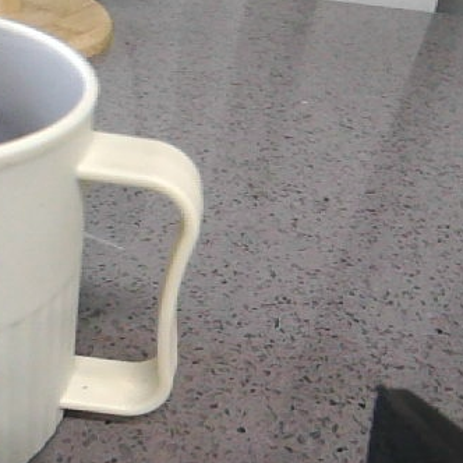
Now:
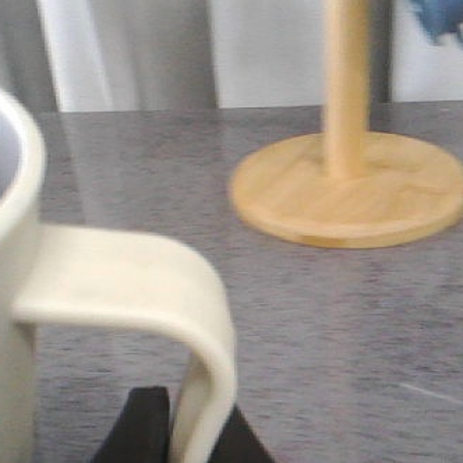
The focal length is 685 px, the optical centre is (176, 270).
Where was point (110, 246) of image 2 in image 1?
moved
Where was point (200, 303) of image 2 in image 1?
moved
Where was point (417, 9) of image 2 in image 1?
out of view
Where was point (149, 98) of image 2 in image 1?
out of view
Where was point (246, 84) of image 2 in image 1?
out of view
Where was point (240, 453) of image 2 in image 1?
on the gripper
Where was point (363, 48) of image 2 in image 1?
out of view
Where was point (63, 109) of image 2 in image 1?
out of view
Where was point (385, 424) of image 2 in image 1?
out of view
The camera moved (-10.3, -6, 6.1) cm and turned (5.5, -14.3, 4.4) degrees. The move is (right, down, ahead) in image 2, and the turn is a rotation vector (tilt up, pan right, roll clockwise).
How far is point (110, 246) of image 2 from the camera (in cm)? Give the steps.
Match in image 1: it moved, so can't triangulate
Estimated depth ≈ 8.6 cm
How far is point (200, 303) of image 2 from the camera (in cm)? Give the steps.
Match in image 1: it moved, so can't triangulate
Estimated depth ≈ 8.1 cm
